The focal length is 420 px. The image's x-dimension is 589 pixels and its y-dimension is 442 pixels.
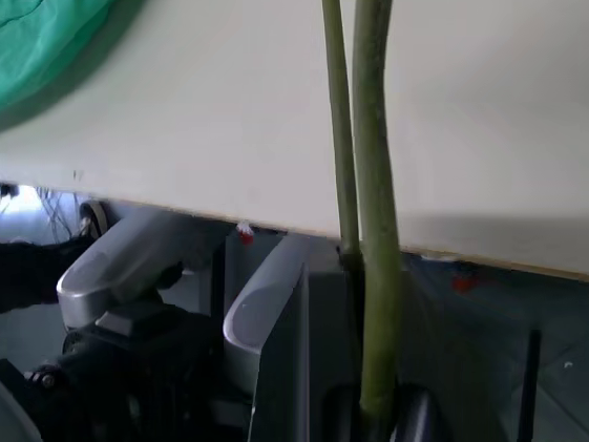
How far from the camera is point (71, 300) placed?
415 mm

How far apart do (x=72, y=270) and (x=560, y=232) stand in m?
0.453

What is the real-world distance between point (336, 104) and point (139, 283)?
0.400 m

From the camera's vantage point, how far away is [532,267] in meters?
0.100

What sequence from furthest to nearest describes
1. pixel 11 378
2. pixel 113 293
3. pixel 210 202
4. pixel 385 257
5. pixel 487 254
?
pixel 113 293 > pixel 11 378 > pixel 210 202 > pixel 487 254 > pixel 385 257

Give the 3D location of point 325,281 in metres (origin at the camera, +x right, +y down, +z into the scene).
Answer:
(0.006, 0.011, 0.074)

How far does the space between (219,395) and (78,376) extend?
100mm

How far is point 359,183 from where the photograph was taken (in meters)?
0.060

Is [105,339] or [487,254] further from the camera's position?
[105,339]

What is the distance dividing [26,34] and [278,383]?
205 millimetres

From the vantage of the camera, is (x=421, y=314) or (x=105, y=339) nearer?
(x=421, y=314)

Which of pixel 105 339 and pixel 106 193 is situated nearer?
pixel 106 193

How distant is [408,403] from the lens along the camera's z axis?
0.192ft

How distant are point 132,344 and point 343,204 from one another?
278 millimetres

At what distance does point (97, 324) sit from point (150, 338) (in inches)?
2.17

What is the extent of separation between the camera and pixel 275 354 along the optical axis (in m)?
0.063

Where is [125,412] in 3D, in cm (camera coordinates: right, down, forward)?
(-11.7, 13.3, 28.9)

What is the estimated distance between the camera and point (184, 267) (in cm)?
49.8

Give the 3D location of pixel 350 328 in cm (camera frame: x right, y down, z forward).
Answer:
(0.9, 1.7, 6.5)

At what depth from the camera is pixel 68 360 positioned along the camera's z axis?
291mm

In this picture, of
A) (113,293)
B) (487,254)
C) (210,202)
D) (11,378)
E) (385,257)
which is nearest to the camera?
(385,257)

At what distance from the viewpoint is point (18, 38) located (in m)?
0.190

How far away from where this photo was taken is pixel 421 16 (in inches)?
4.13
